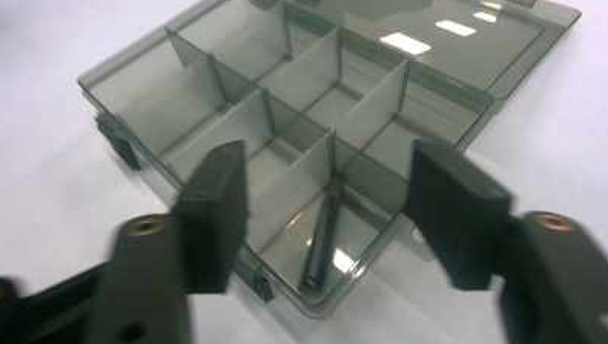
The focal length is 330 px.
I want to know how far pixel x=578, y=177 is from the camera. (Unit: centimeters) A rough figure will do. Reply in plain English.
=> 17 cm or so.
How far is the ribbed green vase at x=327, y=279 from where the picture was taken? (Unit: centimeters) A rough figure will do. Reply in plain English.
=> No ribbed green vase in view, so I can't say.
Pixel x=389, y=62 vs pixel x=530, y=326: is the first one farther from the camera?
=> yes
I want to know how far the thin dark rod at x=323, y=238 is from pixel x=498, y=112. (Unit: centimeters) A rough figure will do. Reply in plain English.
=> It's about 13 cm.
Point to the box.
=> x=211, y=74
